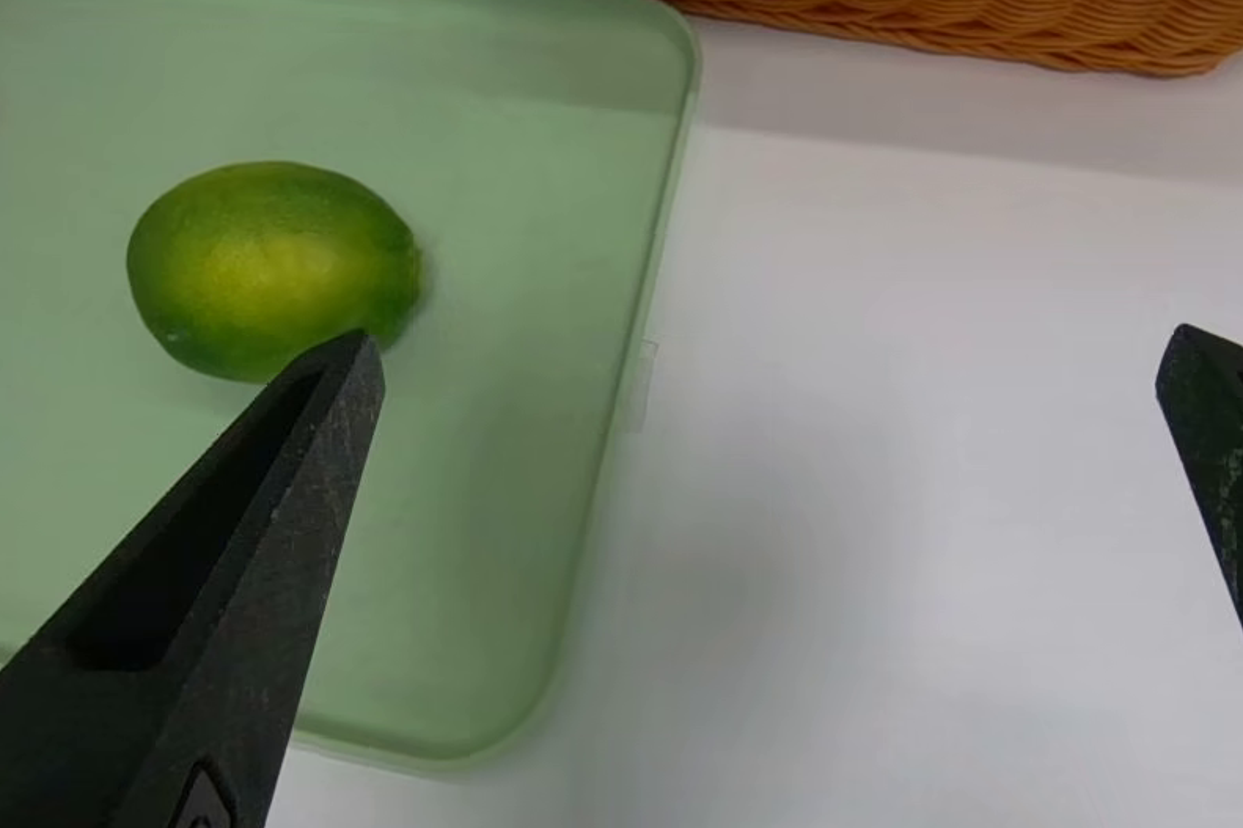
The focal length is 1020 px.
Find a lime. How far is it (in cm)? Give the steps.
Pixel: (269, 250)
Edges: (137, 306), (405, 225)
Size in pixels = √((405 − 137)² + (306 − 225)²) = 280 px
Physical size ≈ 7.8 cm
Depth = focal length × physical size ÷ size in pixels = 1020 × 7.8 ÷ 280 = 28.4 cm
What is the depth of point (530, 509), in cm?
30.9
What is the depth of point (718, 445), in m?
0.313
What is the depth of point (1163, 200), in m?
0.333
